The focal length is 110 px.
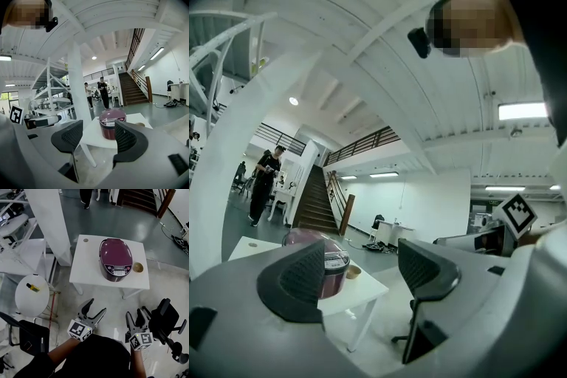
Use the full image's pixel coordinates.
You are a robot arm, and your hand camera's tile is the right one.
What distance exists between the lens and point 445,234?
252.6cm

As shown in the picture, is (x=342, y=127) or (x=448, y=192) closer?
(x=448, y=192)

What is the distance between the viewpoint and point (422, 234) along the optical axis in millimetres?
2881

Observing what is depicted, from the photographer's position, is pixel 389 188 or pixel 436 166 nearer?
pixel 436 166

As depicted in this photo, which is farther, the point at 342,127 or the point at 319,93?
the point at 342,127

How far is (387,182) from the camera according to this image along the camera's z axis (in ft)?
13.969

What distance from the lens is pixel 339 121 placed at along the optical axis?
21.104ft

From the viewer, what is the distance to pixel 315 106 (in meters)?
5.366

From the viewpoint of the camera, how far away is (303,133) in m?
5.565

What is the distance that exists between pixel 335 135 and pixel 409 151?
20.558 feet

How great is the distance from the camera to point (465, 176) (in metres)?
2.637

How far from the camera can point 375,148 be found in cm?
327.1

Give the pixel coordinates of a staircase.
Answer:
(315, 207)

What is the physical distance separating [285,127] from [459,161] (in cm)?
808.0

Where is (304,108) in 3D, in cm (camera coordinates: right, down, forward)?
(-432.4, -501.0, 495.8)

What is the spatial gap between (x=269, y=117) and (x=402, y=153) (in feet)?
23.816

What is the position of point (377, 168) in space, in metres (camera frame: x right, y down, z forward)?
(-0.005, -0.794, 4.153)

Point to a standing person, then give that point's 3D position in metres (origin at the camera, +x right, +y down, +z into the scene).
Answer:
[263, 185], at (-2.302, -0.077, 1.556)

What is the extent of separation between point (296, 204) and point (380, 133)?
3.423m
